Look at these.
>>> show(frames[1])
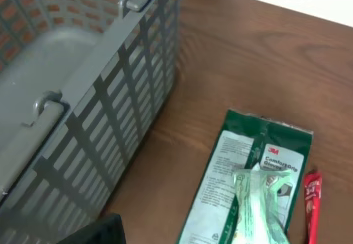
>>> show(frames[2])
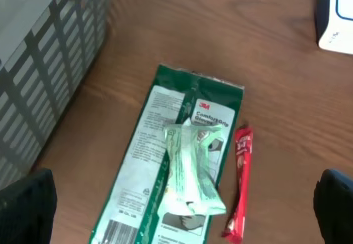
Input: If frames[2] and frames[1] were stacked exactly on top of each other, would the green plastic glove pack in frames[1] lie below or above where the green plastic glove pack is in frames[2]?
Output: Below.
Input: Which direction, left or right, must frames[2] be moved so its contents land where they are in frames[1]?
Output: Right.
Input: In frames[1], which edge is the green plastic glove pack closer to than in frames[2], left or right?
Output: Right.
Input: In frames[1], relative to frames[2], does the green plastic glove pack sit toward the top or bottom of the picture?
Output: Bottom.
